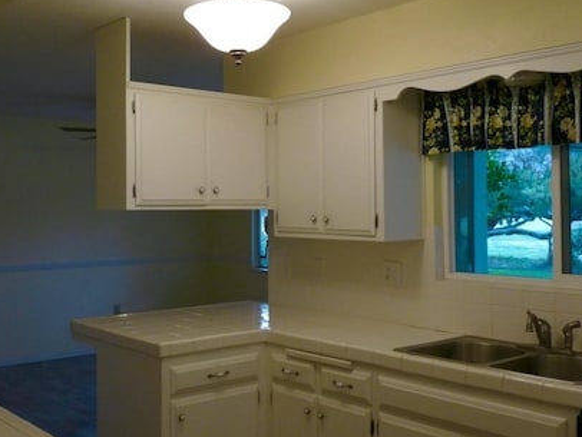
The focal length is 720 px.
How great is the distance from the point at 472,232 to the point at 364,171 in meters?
0.59

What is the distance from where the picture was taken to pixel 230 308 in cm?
405

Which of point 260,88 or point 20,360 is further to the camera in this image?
point 20,360

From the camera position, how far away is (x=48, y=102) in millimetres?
6168

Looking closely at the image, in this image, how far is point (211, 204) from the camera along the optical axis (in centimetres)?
369

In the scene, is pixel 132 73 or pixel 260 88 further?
pixel 132 73

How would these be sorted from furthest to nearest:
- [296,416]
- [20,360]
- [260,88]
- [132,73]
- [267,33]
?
1. [20,360]
2. [132,73]
3. [260,88]
4. [296,416]
5. [267,33]

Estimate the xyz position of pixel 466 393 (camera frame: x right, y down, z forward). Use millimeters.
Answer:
(627, 625, 2617)

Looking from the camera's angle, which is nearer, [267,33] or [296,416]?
[267,33]

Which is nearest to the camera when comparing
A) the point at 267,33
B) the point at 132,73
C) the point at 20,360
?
the point at 267,33

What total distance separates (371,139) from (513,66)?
2.39ft

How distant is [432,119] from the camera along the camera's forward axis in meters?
3.44

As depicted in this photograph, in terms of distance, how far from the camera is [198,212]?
8308 millimetres

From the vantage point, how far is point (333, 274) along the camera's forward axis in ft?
12.8

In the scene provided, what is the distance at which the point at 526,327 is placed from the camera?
3008 millimetres

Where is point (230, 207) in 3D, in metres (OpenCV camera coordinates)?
(-0.32, -0.06, 3.73)

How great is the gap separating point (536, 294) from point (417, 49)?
1.20 m

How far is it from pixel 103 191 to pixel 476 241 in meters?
1.83

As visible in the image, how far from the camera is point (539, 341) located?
297 cm

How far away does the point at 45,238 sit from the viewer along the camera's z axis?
7.17 meters

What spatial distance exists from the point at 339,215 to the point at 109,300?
4.77 meters

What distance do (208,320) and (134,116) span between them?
1078 millimetres

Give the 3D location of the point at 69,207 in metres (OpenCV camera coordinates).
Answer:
(-2.27, -0.12, 7.35)
